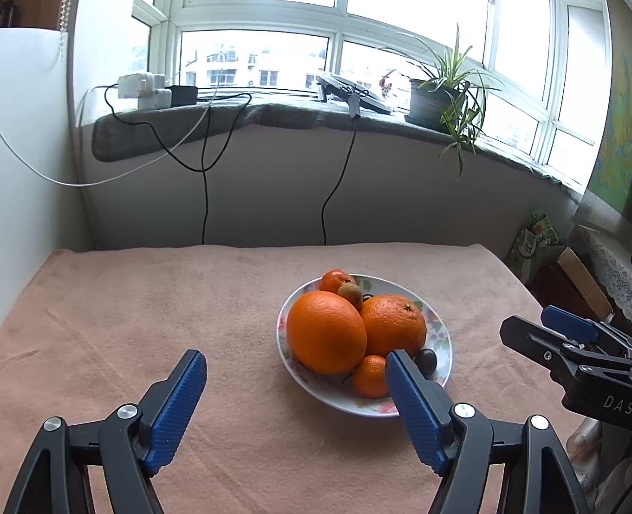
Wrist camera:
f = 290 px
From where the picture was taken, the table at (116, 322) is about 0.256 m away.
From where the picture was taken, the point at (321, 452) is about 0.185 m away.
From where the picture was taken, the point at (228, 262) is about 0.373 m away.
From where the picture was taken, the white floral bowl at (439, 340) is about 0.272 m away.
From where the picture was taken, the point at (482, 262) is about 0.479 m away.
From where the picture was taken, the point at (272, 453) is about 0.179 m away.
